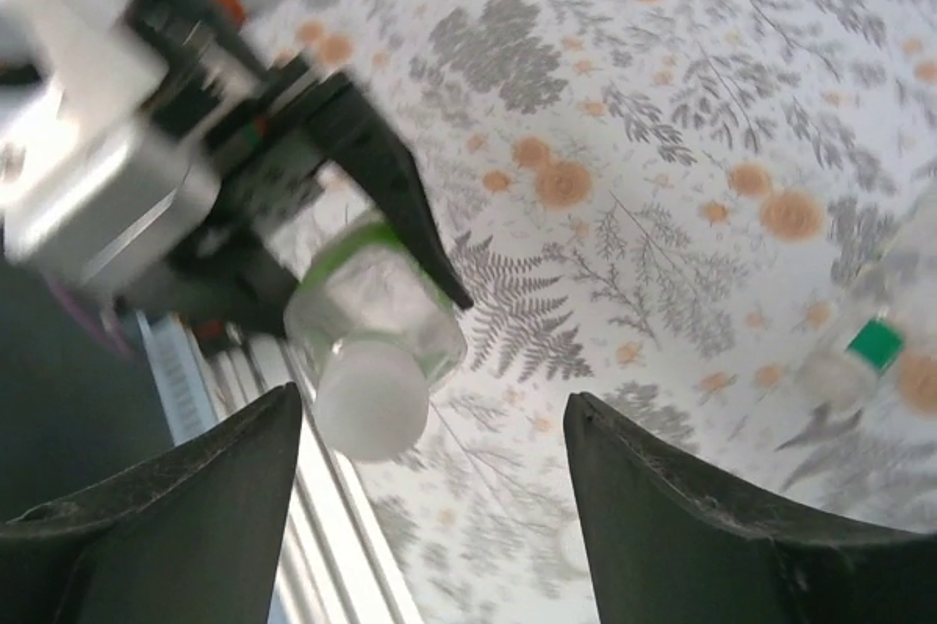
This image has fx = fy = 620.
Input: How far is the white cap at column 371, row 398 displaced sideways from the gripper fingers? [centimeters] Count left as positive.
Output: +1.7
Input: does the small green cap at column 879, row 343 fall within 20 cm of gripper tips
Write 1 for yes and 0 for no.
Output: 0
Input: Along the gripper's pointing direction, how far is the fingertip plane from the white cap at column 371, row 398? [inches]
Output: 0.5
